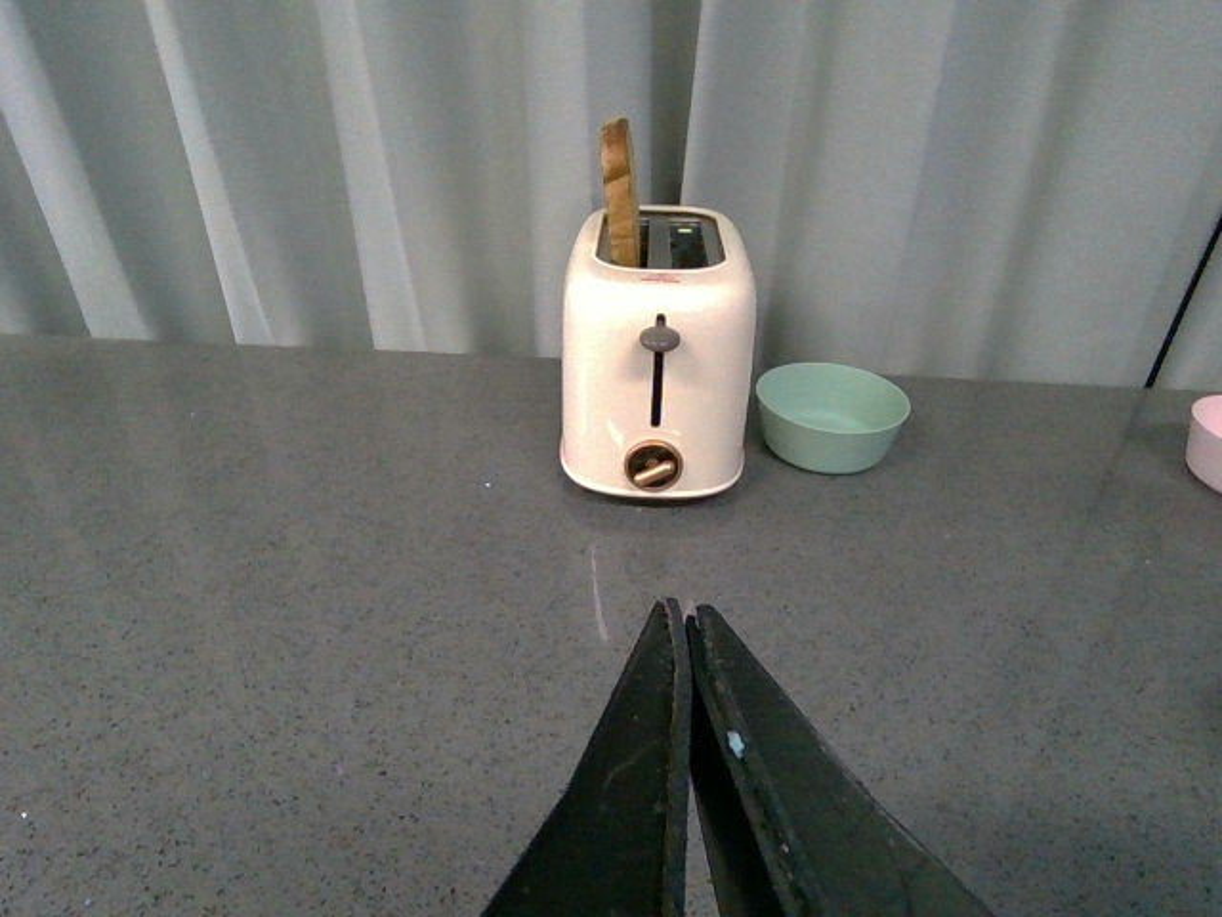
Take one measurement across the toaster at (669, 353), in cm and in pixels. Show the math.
Real span ≈ 12.2 cm
Edges: (564, 351), (751, 355)
Apparent span = sqrt((751 - 564)^2 + (355 - 351)^2) = 187 px
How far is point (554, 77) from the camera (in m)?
0.621
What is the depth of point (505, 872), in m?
0.320
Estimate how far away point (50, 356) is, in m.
0.768
